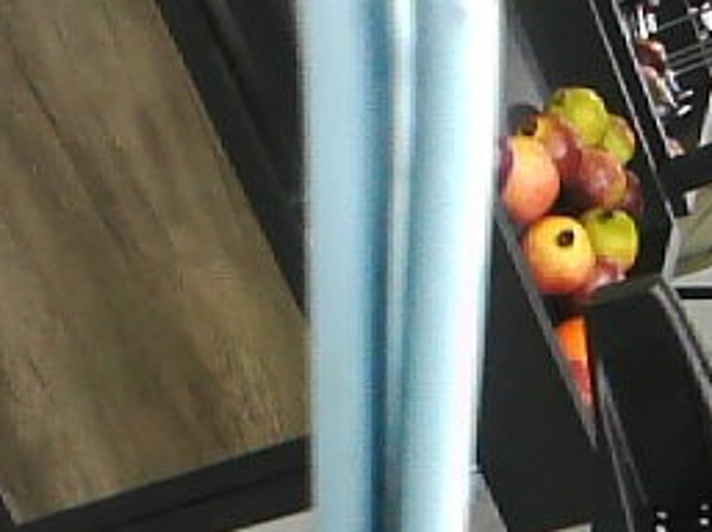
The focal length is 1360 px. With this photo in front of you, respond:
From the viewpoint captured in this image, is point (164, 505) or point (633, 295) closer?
point (633, 295)

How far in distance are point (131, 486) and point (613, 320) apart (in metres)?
1.054

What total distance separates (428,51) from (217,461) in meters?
1.292

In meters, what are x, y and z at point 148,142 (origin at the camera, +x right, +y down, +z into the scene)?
(-0.185, -0.110, 1.230)

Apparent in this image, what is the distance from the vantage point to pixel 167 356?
1314 mm

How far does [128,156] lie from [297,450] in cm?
30.6

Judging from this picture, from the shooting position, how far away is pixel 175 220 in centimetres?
125.2

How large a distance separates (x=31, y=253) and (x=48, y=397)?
15.9 cm

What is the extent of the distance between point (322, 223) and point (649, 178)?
1.575 meters

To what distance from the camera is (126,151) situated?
1.238 meters

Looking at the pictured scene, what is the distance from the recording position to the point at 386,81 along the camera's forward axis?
2.97 inches

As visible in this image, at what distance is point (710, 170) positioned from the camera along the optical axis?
162.8 centimetres

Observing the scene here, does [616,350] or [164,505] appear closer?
[616,350]

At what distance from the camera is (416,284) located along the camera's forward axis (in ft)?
0.255

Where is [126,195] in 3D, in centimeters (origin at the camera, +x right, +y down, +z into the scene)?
(-21.0, -6.4, 125.7)

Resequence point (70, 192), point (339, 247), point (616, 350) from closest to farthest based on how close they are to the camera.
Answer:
point (339, 247) < point (616, 350) < point (70, 192)

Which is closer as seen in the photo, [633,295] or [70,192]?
[633,295]

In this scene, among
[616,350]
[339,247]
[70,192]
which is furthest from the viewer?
[70,192]

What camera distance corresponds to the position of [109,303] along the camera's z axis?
131.0cm

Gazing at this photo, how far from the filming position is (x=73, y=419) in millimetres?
1381

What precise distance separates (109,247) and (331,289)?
4.024 ft

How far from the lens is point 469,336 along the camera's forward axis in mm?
80

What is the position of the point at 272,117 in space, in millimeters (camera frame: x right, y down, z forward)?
(-71, -127, 1181)
